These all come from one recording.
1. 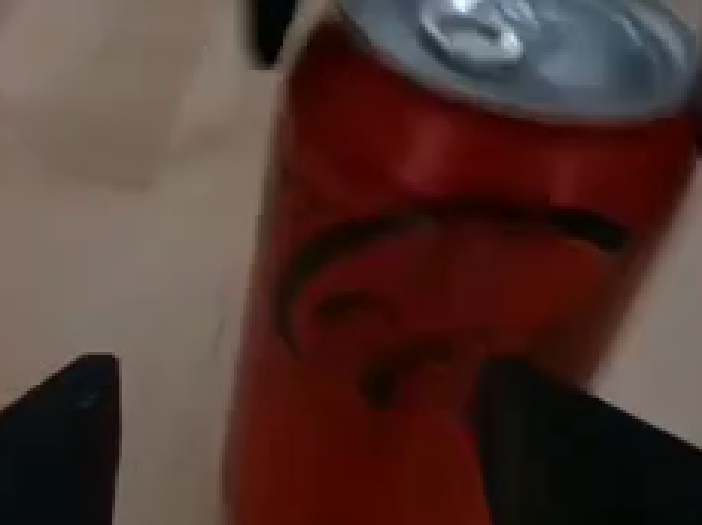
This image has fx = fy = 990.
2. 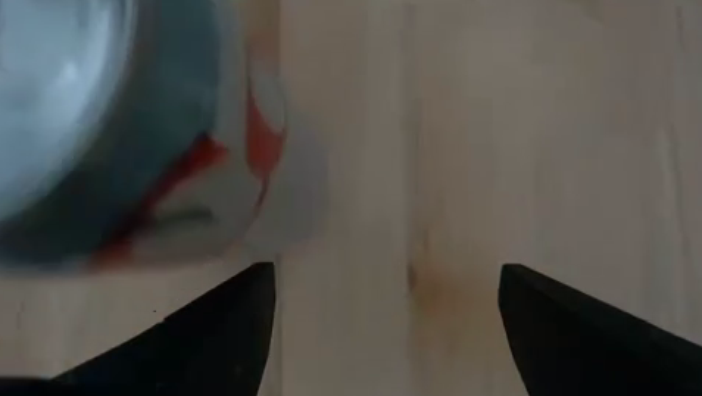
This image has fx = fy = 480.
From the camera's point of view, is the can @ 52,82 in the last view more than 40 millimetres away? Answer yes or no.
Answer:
yes
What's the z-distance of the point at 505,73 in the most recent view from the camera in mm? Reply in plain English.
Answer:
174 millimetres or so.
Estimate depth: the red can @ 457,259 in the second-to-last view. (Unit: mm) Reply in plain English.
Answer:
Somewhere near 140 millimetres.
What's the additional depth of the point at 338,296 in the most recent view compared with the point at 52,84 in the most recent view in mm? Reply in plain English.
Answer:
The point at 338,296 in the most recent view is 110 millimetres farther back.
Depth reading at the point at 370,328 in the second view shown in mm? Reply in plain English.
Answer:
I'd say 168 millimetres.
